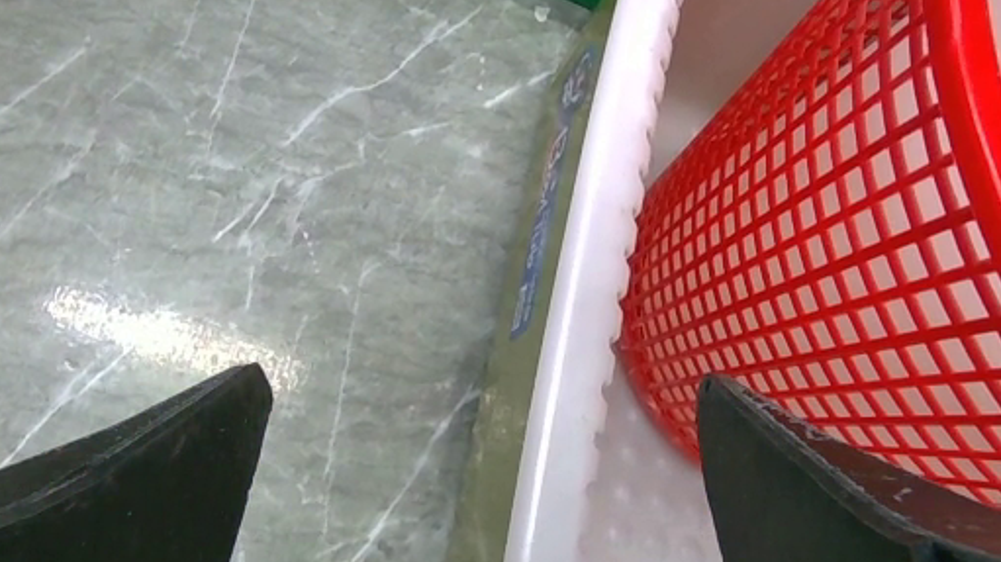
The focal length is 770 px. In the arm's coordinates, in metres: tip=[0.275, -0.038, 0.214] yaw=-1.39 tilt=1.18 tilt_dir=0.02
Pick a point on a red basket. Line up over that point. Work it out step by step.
Red basket: pixel (849, 251)
Spot straight below the gripper: (333, 452)
Gap right in the image ≈ 0.098 m
Gap up in the image ≈ 0.041 m
Image right, in the arm's axes = (cos(yaw), sin(yaw)) = (cos(-1.39), sin(-1.39)) = (0.180, -0.984)
Image up, in the arm's axes = (-sin(yaw), cos(yaw)) = (0.984, 0.180)
Move = gap right × image right + gap up × image up = 0.098 × (0.180, -0.984) + 0.041 × (0.984, 0.180) = (0.058, -0.089) m
Target = tip + move = (0.275, -0.038) + (0.058, -0.089) = (0.333, -0.127) m
Distance to move = √(0.058² + (-0.089)²) = 0.106 m
Lined up before the move (within 0.02 m)? 0.106 ≥ 0.02, so no
